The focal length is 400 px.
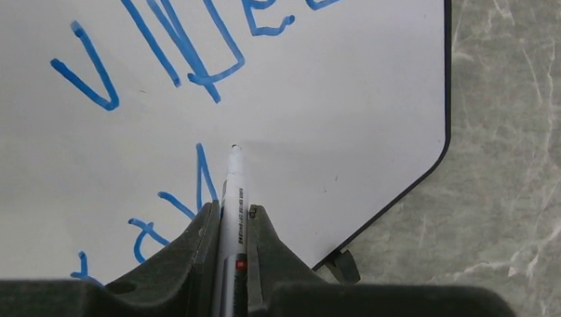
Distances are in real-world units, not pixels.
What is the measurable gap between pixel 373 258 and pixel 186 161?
20.7 cm

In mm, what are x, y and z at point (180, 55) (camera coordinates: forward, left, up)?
(161, 41, 42)

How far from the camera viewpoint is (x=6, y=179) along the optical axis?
0.143 m

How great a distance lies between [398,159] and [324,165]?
0.246 feet

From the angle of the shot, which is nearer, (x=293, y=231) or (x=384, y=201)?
(x=293, y=231)

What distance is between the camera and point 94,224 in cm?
17.5

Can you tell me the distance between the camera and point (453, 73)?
0.386 m

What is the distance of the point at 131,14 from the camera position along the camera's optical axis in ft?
0.466

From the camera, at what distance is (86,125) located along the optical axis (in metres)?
0.152

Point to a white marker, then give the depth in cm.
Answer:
(233, 175), 16.0 cm

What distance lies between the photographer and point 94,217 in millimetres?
174

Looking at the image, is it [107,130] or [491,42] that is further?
[491,42]

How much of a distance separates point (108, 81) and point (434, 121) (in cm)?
23.4

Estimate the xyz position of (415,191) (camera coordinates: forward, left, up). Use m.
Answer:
(0.355, -0.115, -0.029)

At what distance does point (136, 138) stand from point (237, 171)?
0.046 m

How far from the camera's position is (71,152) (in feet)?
0.503

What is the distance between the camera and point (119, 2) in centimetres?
13.7

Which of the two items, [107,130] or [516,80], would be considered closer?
[107,130]
